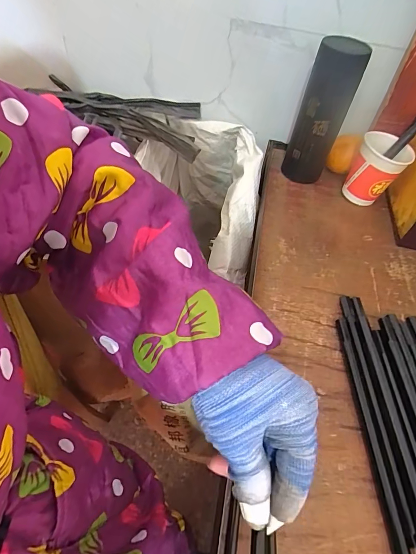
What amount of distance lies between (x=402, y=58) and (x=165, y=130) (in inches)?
13.70

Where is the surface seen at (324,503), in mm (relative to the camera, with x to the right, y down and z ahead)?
(95, 184, 272)

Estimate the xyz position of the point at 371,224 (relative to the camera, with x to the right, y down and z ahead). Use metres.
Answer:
(0.243, -0.078, 0.497)

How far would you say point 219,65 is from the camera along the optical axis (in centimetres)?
58.5

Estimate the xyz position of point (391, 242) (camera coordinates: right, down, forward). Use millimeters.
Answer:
(261, -49, 475)

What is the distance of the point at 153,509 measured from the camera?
0.37 m

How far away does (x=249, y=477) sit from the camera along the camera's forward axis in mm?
193

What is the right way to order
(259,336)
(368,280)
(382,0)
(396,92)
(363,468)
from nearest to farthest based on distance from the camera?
(259,336) < (363,468) < (368,280) < (396,92) < (382,0)

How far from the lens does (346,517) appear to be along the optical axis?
26.7 centimetres

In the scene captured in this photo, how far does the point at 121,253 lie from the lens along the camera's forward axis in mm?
234

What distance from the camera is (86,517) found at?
319 millimetres

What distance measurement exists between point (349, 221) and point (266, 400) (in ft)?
1.27

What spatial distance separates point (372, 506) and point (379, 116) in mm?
526

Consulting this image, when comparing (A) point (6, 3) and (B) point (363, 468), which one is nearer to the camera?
(B) point (363, 468)

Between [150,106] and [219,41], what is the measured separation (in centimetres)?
14.5

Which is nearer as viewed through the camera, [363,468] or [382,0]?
[363,468]

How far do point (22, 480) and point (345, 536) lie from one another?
0.27 meters

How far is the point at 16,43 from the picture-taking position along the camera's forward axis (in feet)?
1.78

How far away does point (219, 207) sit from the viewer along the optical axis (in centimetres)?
66.3

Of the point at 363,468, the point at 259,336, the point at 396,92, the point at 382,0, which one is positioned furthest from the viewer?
the point at 382,0

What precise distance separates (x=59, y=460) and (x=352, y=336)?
1.045ft

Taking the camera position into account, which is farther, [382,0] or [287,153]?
[382,0]

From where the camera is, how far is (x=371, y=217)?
0.51 m
